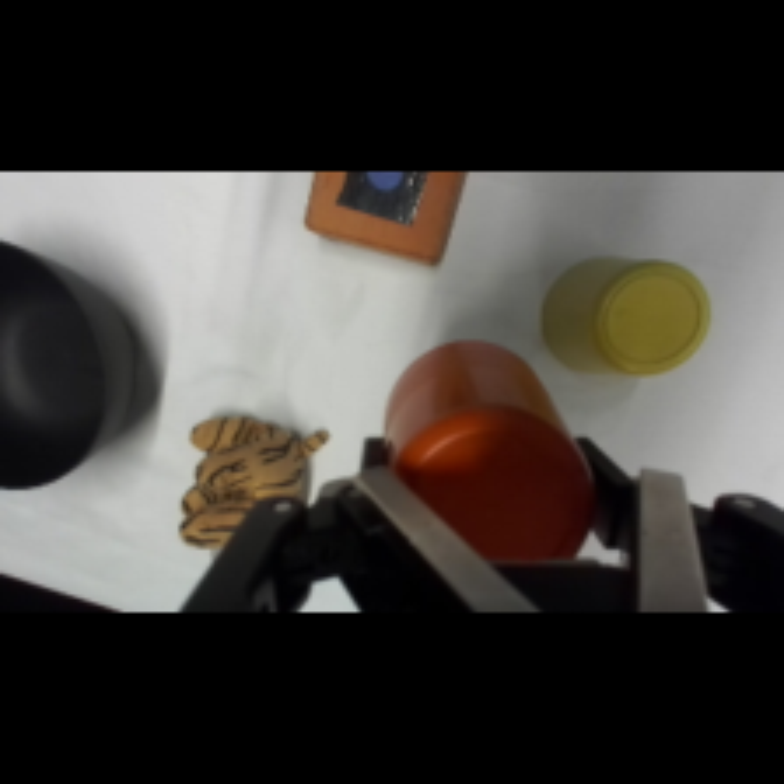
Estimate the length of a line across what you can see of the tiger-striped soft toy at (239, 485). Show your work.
True size: about 7.5 cm
Opposite edges: (197, 479), (301, 494)
Apparent size = sqrt((301 - 197)^2 + (494 - 479)^2) = 105 px
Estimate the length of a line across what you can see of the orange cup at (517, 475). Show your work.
True size: about 8.1 cm
Opposite edges: (411, 369), (584, 542)
Apparent size = sqrt((584 - 411)^2 + (542 - 369)^2) = 245 px
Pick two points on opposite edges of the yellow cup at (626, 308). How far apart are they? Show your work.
True size: about 5.4 cm
Opposite edges: (626, 260), (626, 372)
Apparent size = 372 - 260 = 112 px
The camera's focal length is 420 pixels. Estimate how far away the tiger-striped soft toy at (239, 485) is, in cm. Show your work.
Distance from the camera = focal length * true size / apparent size = 420 * 7.5 / 105 = 30.0 cm
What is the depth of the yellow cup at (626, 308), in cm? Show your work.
Distance from the camera = focal length * true size / apparent size = 420 * 5.4 / 112 = 20.2 cm
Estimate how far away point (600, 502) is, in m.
0.128
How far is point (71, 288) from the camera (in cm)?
27.1
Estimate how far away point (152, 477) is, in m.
0.361
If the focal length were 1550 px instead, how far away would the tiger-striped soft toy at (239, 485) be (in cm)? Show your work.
Distance from the camera = focal length * true size / apparent size = 1550 * 7.5 / 105 = 110.7 cm
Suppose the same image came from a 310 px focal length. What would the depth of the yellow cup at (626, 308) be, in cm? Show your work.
Distance from the camera = focal length * true size / apparent size = 310 * 5.4 / 112 = 14.9 cm
